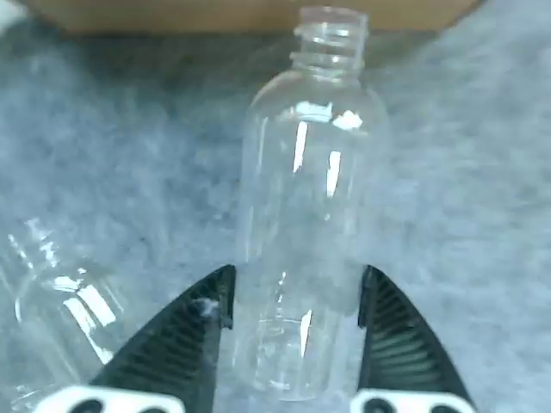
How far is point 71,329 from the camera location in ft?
0.562

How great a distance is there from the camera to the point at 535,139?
0.152m

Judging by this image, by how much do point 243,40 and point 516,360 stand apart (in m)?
0.174

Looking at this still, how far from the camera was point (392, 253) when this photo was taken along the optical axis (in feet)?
0.529

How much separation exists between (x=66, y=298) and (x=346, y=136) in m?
0.138

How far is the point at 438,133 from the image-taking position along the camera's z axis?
0.154 metres

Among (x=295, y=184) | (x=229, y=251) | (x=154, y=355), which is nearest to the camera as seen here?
(x=154, y=355)

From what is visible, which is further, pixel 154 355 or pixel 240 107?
pixel 240 107

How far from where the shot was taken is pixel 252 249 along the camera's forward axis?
0.150 m

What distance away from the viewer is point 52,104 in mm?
159

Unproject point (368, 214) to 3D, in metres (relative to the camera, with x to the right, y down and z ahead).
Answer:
(0.034, 0.003, 0.159)

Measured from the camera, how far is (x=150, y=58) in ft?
0.508

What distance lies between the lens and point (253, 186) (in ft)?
0.493

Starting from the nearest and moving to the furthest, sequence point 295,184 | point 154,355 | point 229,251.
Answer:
point 154,355 < point 295,184 < point 229,251

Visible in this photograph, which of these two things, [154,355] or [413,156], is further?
[413,156]

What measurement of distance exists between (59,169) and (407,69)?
0.482 ft

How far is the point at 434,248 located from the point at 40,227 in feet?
0.545

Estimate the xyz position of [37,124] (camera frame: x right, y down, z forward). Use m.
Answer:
(-0.102, -0.034, 0.161)

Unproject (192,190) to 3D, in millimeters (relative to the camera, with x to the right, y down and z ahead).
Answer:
(-39, -7, 161)

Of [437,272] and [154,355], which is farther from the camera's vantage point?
[437,272]

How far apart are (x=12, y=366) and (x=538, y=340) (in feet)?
0.759

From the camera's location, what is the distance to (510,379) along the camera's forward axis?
166 millimetres

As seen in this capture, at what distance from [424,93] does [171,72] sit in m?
0.100
